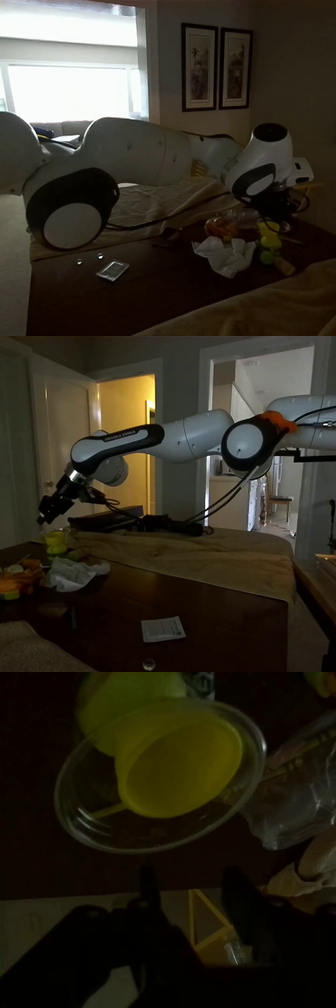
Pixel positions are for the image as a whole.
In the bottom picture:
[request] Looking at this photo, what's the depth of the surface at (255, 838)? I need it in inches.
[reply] I'd estimate 17.3 inches.
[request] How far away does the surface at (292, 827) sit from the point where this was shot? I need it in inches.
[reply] Estimated at 13.7 inches.
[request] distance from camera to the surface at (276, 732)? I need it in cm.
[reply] Looks like 29.4 centimetres.
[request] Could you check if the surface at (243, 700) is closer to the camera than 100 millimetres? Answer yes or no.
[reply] no
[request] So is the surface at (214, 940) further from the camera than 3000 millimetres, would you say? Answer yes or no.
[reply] no
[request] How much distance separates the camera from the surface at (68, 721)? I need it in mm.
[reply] The depth is 230 millimetres.
